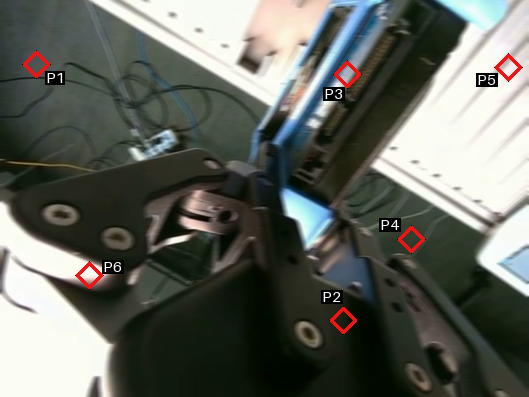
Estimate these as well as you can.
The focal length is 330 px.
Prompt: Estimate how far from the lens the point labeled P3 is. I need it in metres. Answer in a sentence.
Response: The camera is separated from the point labeled P3 by 0.125 m.

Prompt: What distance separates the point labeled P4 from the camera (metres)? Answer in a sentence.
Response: The camera is separated from the point labeled P4 by 1.508 m.

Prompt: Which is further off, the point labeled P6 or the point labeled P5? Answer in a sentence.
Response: For the point labeled P6 versus the point labeled P5, the deeper object is the point labeled P5.

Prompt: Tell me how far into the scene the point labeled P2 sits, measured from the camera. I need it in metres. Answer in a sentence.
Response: Along the camera's viewing axis, the point labeled P2 is 0.086 m out.

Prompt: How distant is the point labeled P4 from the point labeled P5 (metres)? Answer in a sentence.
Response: The point labeled P5 and the point labeled P4 sit about 1.220 m from each other.

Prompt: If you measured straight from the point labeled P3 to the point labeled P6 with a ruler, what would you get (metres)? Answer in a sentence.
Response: A straight line from the point labeled P3 to the point labeled P6 would be 0.109 m long.

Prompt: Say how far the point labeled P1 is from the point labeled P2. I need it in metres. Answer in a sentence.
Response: The distance separating the point labeled P1 and the point labeled P2 is roughly 1.668 m.

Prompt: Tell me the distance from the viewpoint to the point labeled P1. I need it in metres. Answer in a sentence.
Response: Looking through the camera, the point labeled P1 is about 1.328 m away.

